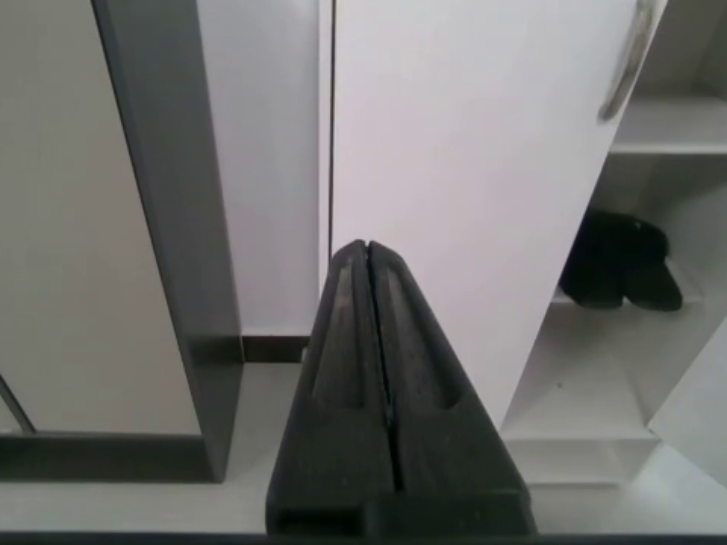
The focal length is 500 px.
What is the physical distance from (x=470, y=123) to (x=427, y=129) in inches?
1.59

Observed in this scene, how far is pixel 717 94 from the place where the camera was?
0.74 m

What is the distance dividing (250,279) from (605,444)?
749 mm

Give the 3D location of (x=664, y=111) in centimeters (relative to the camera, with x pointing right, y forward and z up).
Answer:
(37.5, 65.7, 20.3)

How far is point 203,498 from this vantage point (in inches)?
34.43

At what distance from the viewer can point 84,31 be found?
16.20 inches

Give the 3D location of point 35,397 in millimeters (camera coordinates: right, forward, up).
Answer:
(-496, 715, -189)

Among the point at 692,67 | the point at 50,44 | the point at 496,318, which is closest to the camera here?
the point at 50,44

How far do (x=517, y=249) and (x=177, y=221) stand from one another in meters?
0.41

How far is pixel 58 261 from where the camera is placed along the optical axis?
22.09 inches

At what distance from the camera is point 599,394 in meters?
0.92

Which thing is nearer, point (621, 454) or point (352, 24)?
point (352, 24)

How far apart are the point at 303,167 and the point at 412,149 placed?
37.8cm

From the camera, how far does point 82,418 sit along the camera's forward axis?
752 millimetres

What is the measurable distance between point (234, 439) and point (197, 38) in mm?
714

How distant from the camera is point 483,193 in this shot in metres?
0.54

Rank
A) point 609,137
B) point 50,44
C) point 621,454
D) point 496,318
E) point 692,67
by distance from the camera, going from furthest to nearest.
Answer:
point 621,454, point 692,67, point 496,318, point 609,137, point 50,44

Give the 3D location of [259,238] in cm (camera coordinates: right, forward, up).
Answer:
(-19.6, 92.4, 6.4)

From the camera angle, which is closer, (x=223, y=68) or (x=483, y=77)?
(x=483, y=77)

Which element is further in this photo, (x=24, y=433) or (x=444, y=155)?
(x=24, y=433)

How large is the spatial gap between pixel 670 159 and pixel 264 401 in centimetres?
85.7

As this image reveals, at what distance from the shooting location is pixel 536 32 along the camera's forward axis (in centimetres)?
44.1

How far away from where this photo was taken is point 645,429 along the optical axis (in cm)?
86.6
